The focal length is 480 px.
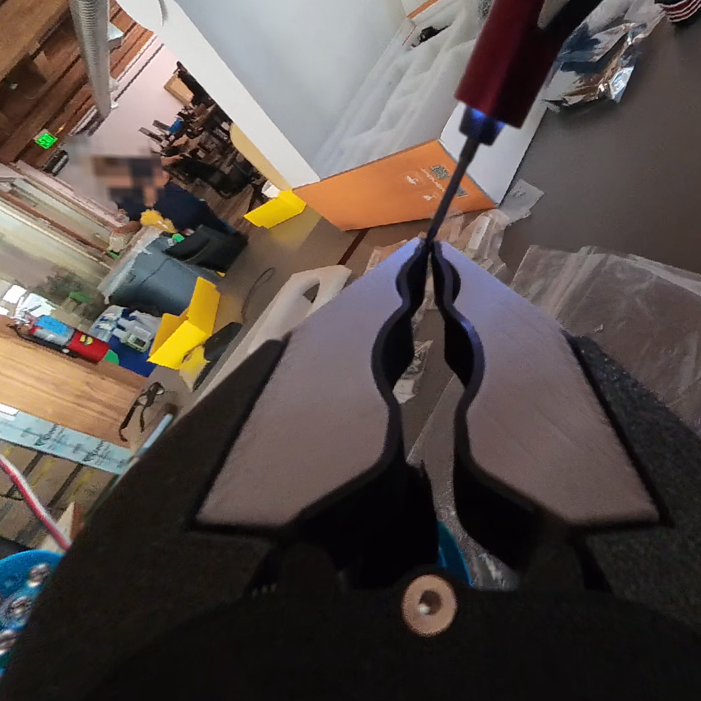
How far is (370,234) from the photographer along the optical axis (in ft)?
1.896

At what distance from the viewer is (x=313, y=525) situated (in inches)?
2.72

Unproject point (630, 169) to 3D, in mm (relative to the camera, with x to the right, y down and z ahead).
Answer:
(202, -130, 303)

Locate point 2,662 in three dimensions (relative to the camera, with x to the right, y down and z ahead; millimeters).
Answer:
(-79, 72, 144)

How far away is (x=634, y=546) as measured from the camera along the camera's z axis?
59mm

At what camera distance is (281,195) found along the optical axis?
5.462 feet

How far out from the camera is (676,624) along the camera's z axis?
0.049 m

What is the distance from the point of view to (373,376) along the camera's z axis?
88mm

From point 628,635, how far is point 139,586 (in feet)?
0.179

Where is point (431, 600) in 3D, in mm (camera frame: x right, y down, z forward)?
(10, 27, 56)

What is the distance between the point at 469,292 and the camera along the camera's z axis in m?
0.106

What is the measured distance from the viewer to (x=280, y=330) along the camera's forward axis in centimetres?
61.1

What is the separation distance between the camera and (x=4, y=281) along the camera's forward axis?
3.675 m
